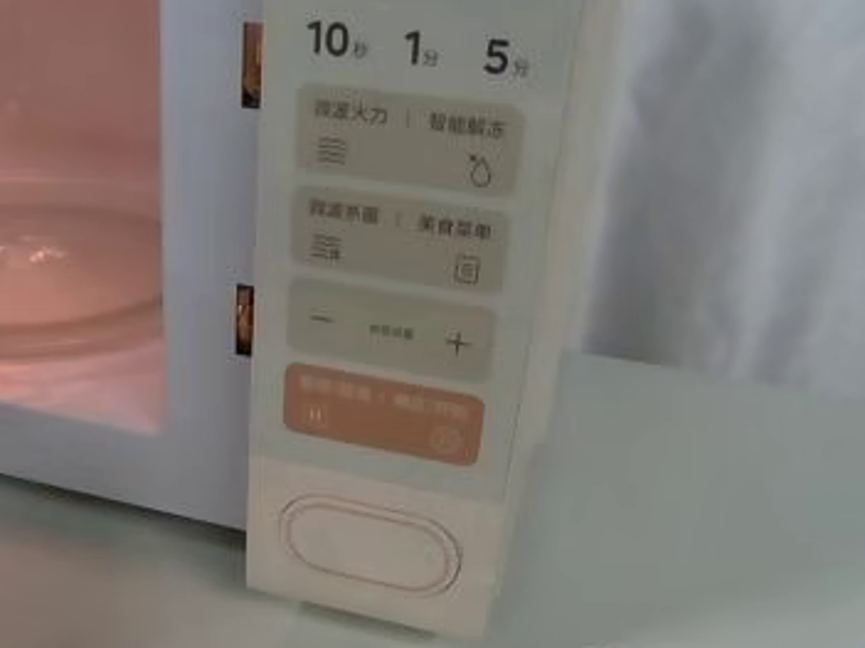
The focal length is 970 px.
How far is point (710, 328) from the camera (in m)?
0.61
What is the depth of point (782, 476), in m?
0.44
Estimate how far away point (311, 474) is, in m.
0.30
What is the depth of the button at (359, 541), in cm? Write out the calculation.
True span: about 5.8 cm
Endpoints: (278, 522), (458, 565)
Apparent span = sqrt((458 - 278)^2 + (565 - 522)^2) = 185 px
Depth = focal length * true span / apparent span = 970 * 5.8 / 185 = 30.4 cm
